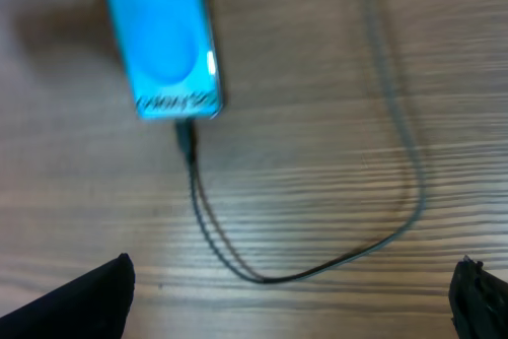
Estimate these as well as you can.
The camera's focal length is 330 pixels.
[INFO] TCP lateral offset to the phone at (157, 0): 9 cm left.
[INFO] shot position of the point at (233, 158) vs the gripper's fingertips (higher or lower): Higher.
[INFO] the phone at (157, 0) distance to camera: 22 cm.
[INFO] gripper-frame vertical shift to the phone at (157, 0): 7 cm up.
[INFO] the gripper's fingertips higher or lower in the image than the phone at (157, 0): Lower.
